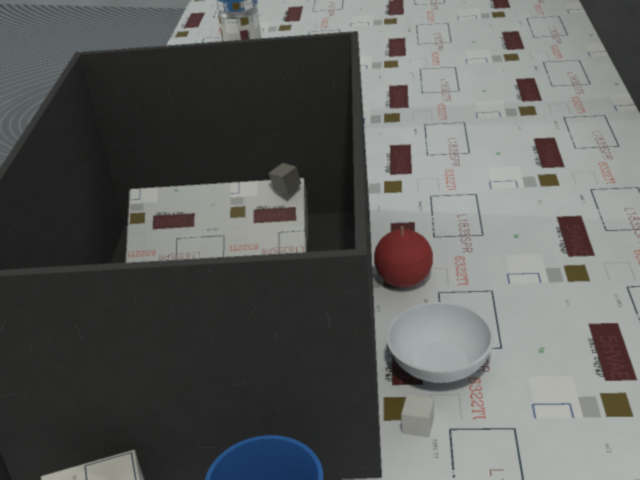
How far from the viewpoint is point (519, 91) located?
1.249 metres

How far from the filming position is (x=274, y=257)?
1.898 ft

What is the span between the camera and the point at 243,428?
667 millimetres

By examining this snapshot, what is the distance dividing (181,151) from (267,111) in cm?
11.1

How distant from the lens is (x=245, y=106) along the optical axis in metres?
0.945

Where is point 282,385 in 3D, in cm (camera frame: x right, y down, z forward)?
(-2.8, 10.7, 64.0)

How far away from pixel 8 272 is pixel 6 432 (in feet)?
0.512

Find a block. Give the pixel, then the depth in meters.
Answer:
[418, 416], 0.716 meters

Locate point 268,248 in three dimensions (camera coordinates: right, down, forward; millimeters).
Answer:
(-53, 9, 897)

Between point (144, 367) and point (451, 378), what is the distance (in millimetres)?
269

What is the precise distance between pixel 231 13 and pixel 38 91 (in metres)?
2.826

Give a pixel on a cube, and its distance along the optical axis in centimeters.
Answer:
(285,178), 89.2 centimeters

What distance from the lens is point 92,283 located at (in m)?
0.590

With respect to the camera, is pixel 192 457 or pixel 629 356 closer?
pixel 192 457

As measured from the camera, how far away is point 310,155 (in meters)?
0.978

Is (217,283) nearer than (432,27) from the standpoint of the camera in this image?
Yes

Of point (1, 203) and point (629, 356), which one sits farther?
point (629, 356)

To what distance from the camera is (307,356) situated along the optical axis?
62.4 centimetres

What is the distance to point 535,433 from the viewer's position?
2.362ft
